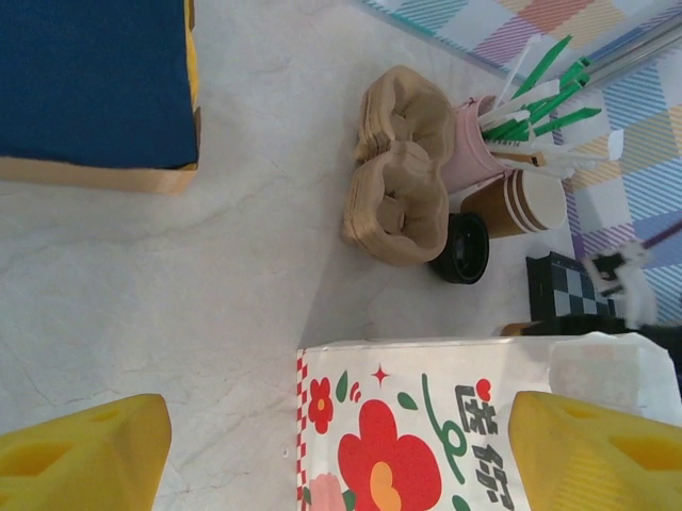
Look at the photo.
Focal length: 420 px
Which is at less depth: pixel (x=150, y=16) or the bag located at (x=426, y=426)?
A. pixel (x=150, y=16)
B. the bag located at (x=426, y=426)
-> B.
